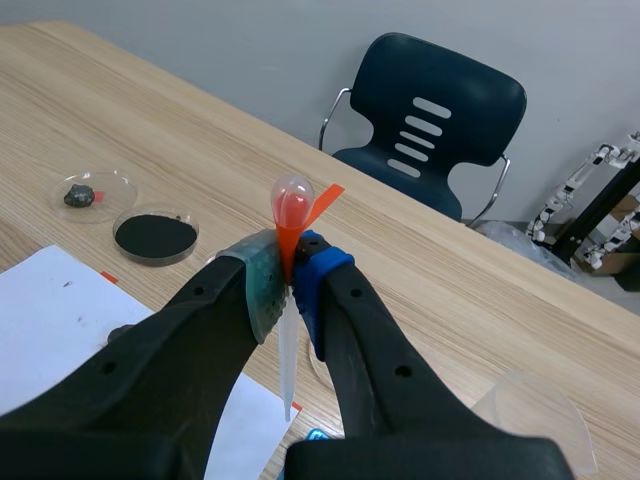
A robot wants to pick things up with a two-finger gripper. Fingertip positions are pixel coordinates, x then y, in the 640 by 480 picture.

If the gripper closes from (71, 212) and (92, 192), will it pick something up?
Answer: Yes

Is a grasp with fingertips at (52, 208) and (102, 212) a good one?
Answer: No

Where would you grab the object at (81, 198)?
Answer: [[56, 198], [106, 203]]

